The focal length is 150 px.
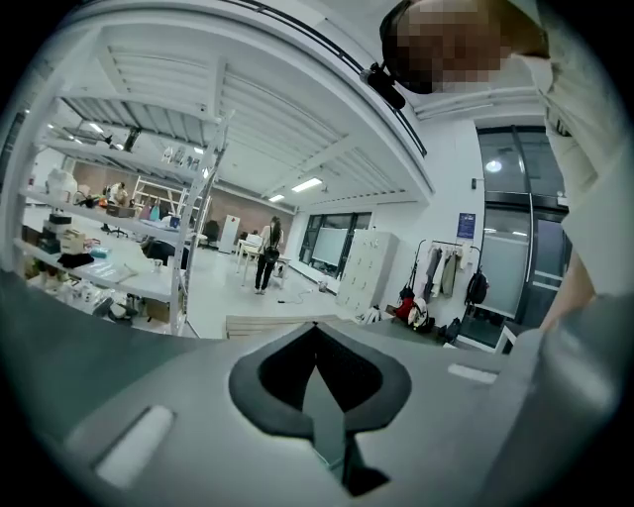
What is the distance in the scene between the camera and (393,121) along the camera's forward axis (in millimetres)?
1415

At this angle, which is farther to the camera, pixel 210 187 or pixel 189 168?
pixel 210 187

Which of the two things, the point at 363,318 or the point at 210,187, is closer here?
the point at 210,187

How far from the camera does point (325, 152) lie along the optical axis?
7.608 feet

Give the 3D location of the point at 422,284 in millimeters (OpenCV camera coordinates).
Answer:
(1729, 568, 2128)

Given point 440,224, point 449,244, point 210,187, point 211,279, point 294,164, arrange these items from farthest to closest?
point 294,164
point 211,279
point 440,224
point 449,244
point 210,187

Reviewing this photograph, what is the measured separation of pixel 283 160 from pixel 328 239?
3018mm

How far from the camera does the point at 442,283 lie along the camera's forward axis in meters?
1.80

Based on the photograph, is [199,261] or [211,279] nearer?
[211,279]

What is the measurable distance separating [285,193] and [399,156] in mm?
4217

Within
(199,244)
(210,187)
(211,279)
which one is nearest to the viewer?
(210,187)

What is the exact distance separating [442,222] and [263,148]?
12.491 feet

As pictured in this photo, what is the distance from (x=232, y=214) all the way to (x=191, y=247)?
4.51 m

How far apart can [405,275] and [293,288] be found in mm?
2639

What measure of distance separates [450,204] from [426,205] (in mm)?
480

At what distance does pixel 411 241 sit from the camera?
9.105 ft

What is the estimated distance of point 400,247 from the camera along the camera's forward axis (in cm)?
294.8

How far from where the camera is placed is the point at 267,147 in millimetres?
2564

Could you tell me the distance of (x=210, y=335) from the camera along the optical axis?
128.3 cm

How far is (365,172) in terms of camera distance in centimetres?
276.5

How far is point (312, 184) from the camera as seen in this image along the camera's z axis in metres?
3.12

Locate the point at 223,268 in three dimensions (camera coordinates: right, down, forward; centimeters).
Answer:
(-244.8, 49.2, 354.9)

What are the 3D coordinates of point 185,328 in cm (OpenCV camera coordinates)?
(-139.2, 83.3, 118.3)
